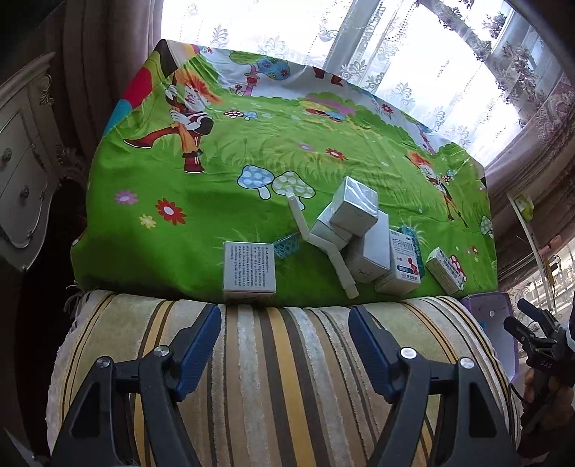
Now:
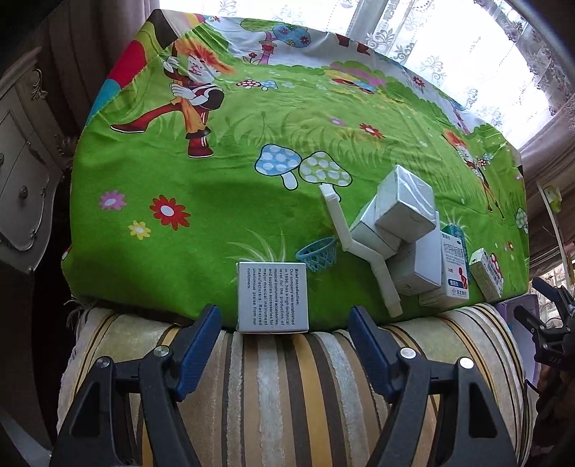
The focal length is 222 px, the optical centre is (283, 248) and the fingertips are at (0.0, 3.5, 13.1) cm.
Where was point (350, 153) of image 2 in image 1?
[315, 173]
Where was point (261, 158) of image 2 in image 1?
[242, 176]
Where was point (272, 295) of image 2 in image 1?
[249, 264]
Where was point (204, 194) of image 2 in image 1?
[197, 200]
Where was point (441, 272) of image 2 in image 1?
[389, 259]
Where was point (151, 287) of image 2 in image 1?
[154, 266]
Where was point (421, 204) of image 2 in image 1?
[365, 204]
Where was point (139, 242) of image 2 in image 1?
[147, 230]
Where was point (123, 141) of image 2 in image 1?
[133, 153]
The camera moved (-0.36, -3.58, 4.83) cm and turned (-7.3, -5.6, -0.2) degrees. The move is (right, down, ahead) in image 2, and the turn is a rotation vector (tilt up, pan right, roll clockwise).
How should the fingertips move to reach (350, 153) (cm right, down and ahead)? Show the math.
In image 1: (315, 173)
Lens distortion: too large to triangulate
Depth by eye ~ 24.2 cm
Right of the camera ~ 8.1 cm
Down from the camera ~ -11.4 cm
From the fingertips = (right, down, depth) - fingertips = (8.1, -11.4, 24.2) - (0.0, 3.5, 13.1) = (8.1, -14.9, 11.1) cm
Between the fingers? no
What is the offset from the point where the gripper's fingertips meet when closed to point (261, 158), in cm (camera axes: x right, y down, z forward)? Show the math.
In image 1: (242, 176)
Lens distortion: small
Corrected for the turn = (242, 176) rotated by (7.3, 5.6, 0.2) degrees = (263, 144)
Disparity in y = 144 - 158 = -14 px
Pixels from centre = 144 - 248 = -104 px
Depth = (focal length * move down - pixels from centre * move ahead) / disparity = (222 * (-3.58) - (-104) * 4.83) / (-14) = (-794.76 - (-502.32)) / (-14) = -292.44 / (-14) = 20.9 cm
Right of the camera ~ -2.2 cm
Down from the camera ~ -9.0 cm
From the fingertips = (right, down, depth) - fingertips = (-2.2, -9.0, 20.9) - (0.0, 3.5, 13.1) = (-2.2, -12.5, 7.8) cm
Between the fingers? no
